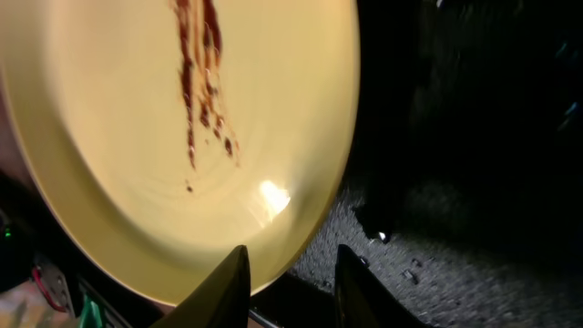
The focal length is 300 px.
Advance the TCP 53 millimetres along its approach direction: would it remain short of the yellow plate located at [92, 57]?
Yes.
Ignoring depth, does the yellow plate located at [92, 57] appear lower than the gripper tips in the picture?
No.
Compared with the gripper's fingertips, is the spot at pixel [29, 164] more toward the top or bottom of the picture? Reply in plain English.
The spot at pixel [29, 164] is nearer the top of the picture than the gripper's fingertips.
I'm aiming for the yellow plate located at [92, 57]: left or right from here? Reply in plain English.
To line up with the yellow plate located at [92, 57], the gripper must shift left.
